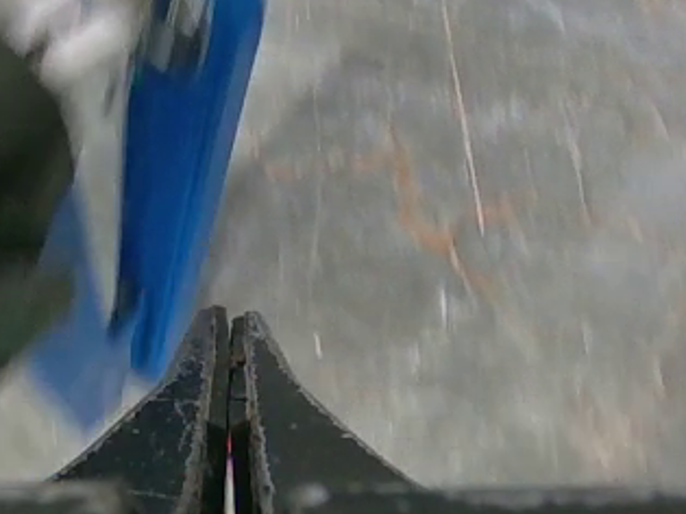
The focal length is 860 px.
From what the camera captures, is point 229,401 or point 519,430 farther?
point 519,430

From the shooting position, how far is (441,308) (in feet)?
0.803

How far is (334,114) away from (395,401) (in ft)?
0.276

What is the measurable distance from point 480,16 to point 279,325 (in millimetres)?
104

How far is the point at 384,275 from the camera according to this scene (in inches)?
9.73

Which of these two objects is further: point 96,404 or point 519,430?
point 519,430

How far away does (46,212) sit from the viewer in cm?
12.4

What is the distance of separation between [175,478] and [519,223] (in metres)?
0.176

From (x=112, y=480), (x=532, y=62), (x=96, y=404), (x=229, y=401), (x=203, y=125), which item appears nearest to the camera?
(x=112, y=480)

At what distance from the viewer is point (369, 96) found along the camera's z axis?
9.67 inches

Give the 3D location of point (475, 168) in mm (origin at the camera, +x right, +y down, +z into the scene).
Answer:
(36, -25, 242)

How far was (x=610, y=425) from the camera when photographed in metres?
0.239

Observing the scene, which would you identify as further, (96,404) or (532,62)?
(532,62)

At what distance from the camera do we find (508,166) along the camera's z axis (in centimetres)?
24.0

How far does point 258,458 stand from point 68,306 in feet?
0.214

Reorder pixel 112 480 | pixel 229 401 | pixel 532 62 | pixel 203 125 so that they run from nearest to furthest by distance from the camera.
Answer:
pixel 112 480
pixel 229 401
pixel 203 125
pixel 532 62

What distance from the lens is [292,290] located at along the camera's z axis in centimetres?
25.2

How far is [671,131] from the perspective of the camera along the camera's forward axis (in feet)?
0.763

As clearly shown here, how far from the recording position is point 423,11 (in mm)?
242

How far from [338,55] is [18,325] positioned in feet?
0.485

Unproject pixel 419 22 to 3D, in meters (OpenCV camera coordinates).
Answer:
(0.021, -0.066, 0.242)

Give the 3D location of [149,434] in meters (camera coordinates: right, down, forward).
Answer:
(-0.021, 0.019, 0.090)

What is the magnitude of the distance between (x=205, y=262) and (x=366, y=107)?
0.218 feet
